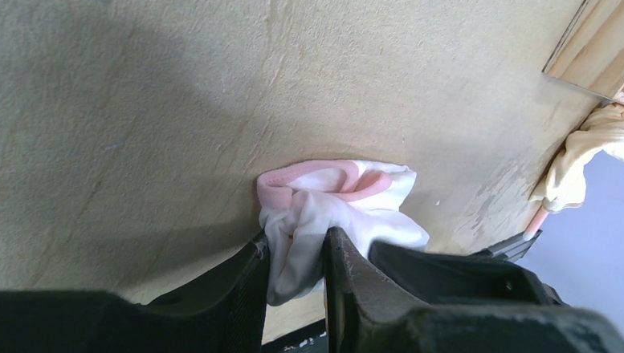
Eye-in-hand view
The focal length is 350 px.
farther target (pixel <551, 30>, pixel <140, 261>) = pixel <551, 30>
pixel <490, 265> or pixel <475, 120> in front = pixel <490, 265>
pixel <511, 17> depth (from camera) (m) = 0.184
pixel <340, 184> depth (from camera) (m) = 0.155
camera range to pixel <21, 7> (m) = 0.069
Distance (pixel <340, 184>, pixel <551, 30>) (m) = 0.192
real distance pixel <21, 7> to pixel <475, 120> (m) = 0.229
